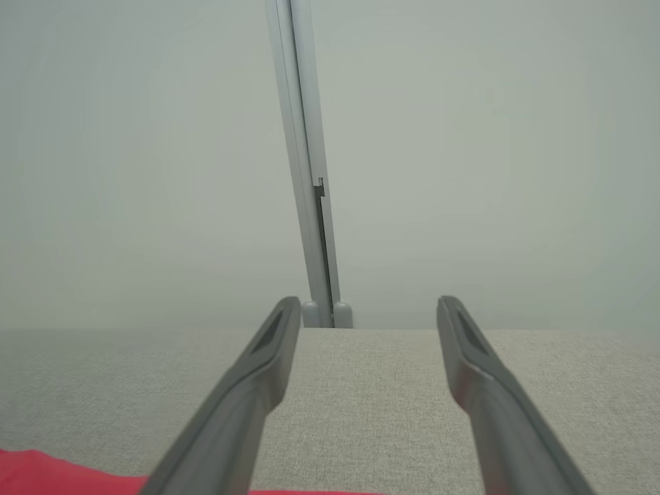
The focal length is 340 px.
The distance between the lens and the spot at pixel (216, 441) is 61 millimetres.
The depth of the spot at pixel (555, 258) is 572 millimetres.
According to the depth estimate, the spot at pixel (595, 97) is 490 millimetres from the camera.
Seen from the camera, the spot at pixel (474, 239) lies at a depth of 601 millimetres.
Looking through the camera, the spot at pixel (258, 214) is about 691 millimetres away.
